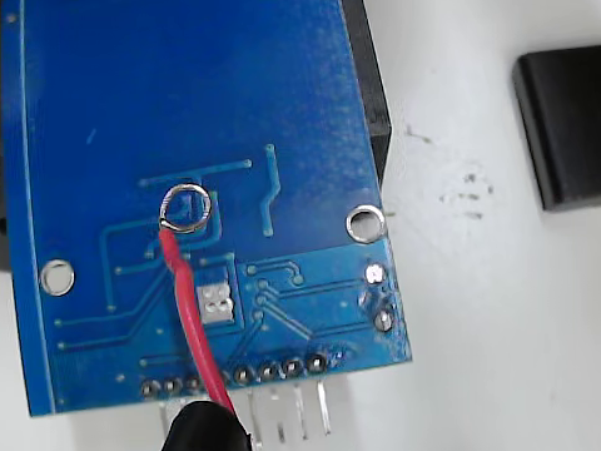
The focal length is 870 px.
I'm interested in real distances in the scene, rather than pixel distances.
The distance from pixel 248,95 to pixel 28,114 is 5.5 cm.
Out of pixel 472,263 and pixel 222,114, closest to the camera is pixel 222,114.
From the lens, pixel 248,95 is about 20.1 cm away.
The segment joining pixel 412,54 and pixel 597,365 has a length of 12.0 cm.
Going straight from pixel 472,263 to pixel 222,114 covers 10.5 cm.
